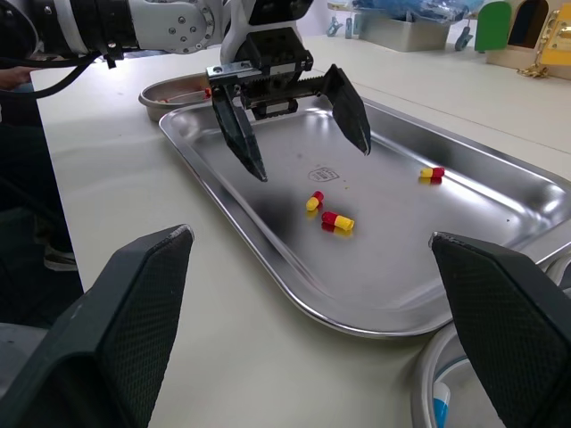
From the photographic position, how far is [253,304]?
18.3cm

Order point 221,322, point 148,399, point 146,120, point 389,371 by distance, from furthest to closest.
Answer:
point 146,120 > point 221,322 > point 389,371 > point 148,399

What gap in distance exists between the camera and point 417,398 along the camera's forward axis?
0.114 metres

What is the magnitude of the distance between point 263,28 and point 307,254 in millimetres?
157

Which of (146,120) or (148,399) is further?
(146,120)

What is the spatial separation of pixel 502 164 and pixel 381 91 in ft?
0.859

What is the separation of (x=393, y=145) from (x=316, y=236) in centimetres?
15.7

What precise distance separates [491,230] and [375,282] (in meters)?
0.098

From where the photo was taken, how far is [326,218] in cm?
23.7

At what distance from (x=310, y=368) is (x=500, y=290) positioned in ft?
0.340

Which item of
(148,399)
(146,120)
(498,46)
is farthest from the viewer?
(498,46)

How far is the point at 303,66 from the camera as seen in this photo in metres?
0.244

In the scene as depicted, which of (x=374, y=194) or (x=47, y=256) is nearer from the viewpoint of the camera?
(x=374, y=194)

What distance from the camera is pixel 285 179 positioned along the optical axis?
0.944 feet

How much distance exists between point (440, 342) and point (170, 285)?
0.102 meters

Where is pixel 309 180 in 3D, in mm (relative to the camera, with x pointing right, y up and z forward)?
(21, 27, 286)

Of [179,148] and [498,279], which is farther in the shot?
[179,148]

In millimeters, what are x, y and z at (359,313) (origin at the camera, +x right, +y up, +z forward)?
(33, -43, 151)

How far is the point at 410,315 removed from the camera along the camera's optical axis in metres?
0.148

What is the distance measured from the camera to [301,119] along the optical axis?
0.394 meters

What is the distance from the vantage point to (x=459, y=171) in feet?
0.926

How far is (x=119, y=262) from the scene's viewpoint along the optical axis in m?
0.072

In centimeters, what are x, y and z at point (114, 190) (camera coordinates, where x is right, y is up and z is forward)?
(-13.6, 1.9, 28.0)
